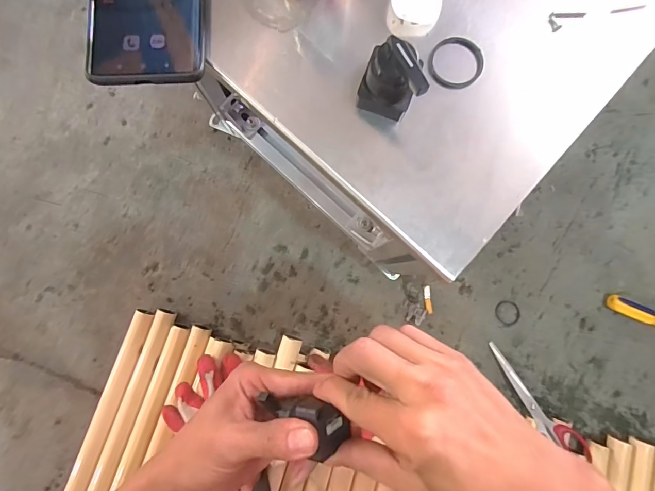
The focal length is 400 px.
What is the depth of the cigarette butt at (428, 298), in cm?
57.6
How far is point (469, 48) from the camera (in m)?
0.25
